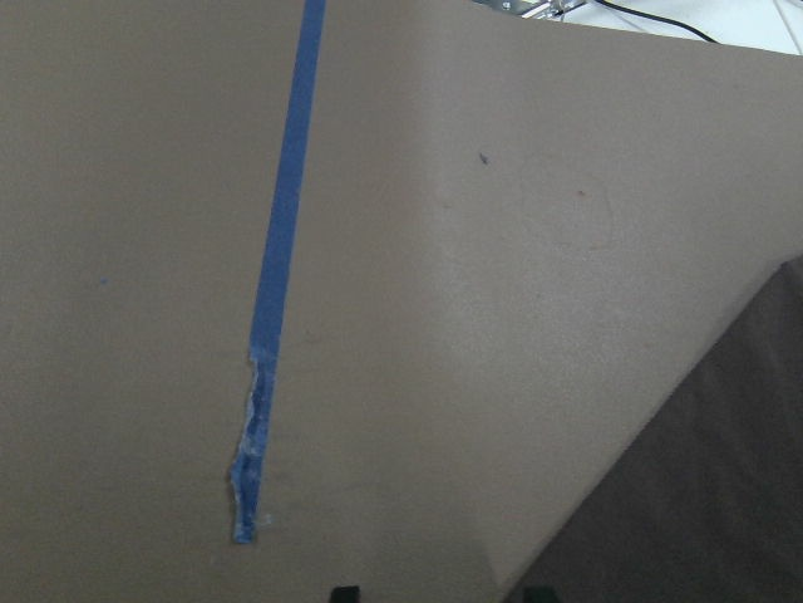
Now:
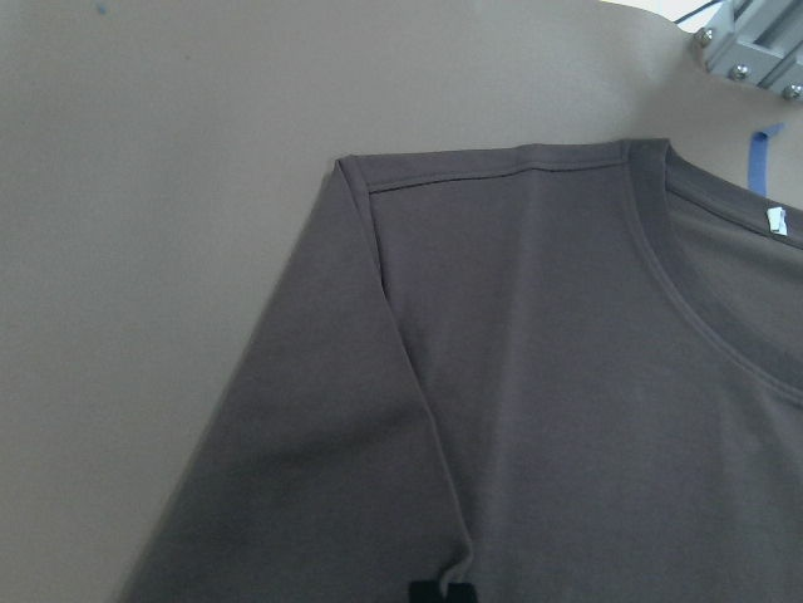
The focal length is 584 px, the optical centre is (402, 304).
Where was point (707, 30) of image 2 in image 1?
out of view
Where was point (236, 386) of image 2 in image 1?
out of view
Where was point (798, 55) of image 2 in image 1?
out of view
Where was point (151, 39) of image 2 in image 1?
[532, 179]
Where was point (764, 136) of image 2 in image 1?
out of view
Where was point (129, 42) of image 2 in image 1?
[515, 186]
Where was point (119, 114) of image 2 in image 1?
[550, 264]
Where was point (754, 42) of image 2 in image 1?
out of view
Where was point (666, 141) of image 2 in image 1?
out of view
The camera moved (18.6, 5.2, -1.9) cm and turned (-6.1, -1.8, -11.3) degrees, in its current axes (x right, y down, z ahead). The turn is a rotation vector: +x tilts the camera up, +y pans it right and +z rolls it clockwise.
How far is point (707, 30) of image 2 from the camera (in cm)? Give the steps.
Same point in image 1: out of view, so can't triangulate
Depth ≈ 30.6 cm
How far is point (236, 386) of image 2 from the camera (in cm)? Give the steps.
Same point in image 1: out of view, so can't triangulate
Depth ≈ 20.9 cm
